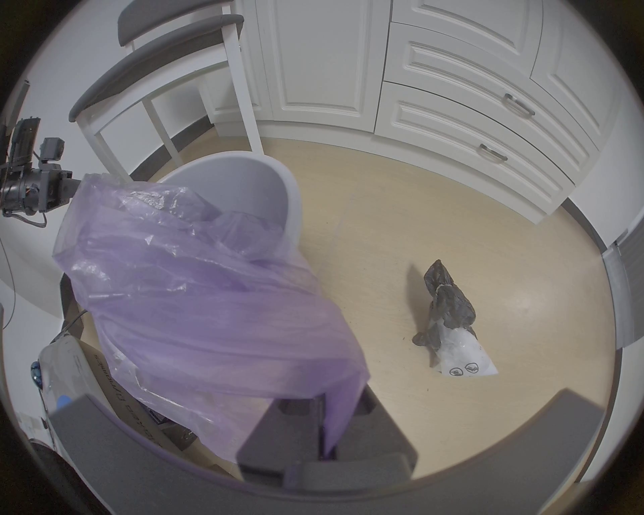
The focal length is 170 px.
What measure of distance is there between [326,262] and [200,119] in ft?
3.816

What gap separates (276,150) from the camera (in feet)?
1.999

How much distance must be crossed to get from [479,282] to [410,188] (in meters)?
0.338

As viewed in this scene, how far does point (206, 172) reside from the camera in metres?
0.179

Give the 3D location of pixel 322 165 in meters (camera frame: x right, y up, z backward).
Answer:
(0.006, 0.317, -0.545)

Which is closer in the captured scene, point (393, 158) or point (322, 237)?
point (322, 237)

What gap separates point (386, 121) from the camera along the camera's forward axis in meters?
0.448

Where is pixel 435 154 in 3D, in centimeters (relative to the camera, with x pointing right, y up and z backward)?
(39.1, 35.8, -47.1)

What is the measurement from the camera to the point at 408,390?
0.790 ft

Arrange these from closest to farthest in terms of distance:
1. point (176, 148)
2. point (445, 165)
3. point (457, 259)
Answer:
point (457, 259)
point (445, 165)
point (176, 148)

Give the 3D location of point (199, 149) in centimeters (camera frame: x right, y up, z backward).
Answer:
(-63.3, 56.9, -68.8)

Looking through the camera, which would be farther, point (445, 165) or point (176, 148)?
point (176, 148)

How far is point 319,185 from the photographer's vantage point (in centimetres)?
49.1

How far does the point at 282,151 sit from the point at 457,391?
0.876 m

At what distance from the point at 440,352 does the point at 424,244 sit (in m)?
0.250

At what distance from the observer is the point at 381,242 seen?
39.0cm

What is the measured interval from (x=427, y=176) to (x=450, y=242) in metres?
0.287

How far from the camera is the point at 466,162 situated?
0.427 metres

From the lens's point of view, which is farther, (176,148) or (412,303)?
(176,148)

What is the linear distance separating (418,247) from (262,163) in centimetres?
37.4

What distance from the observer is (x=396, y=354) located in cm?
27.4

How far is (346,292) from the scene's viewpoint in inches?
13.19

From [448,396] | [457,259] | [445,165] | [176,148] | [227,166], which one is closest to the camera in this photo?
[227,166]
